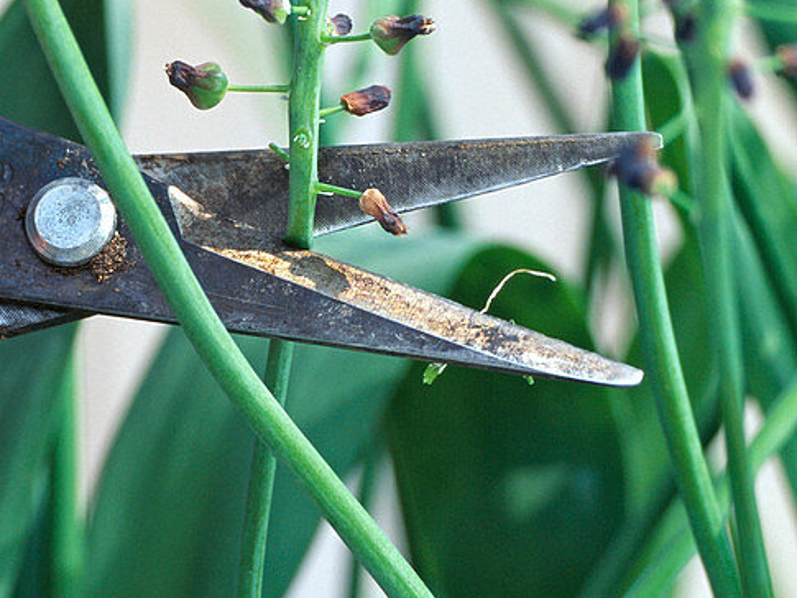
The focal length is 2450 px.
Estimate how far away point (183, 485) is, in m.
0.32
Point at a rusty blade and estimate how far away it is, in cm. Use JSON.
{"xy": [383, 171], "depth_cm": 24.2}
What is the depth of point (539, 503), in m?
0.34
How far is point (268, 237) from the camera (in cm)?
24.2
